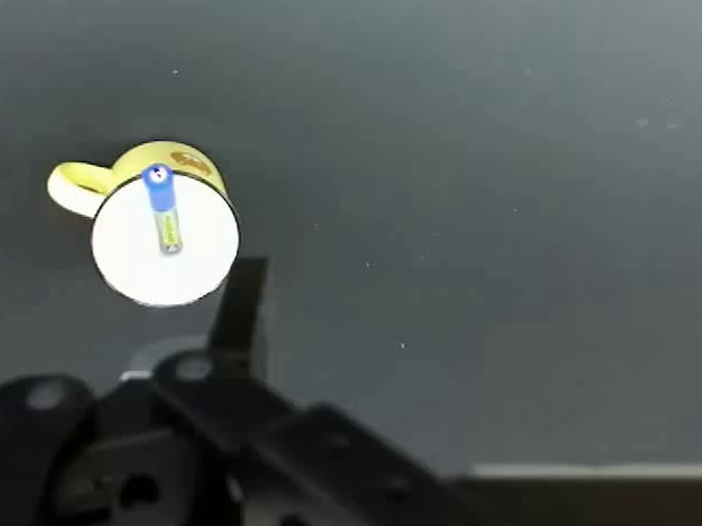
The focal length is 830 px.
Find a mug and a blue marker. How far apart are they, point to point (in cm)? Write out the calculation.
Mug: at (165, 259), depth ≈ 53.8 cm
Blue marker: at (160, 174), depth ≈ 49.6 cm
Difference in the image plane ≈ 5.5 cm
Depth difference = 53.8 - 49.6 = 4.2 cm
Total distance = sqrt(difference in the image plane^2 + depth difference^2) = sqrt(5.5^2 + 4.2^2) = 6.9 cm
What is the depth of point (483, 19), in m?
0.62
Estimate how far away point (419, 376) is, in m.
0.72
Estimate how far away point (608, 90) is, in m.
0.66
